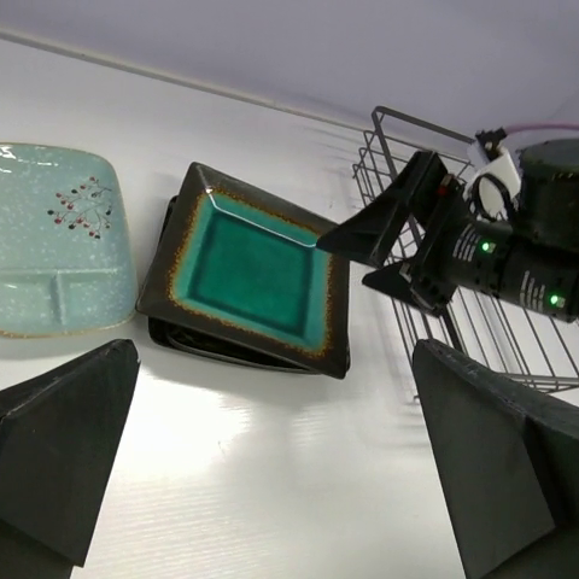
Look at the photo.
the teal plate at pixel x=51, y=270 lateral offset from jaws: left by 21 centimeters
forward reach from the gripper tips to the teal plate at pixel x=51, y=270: 20 centimeters
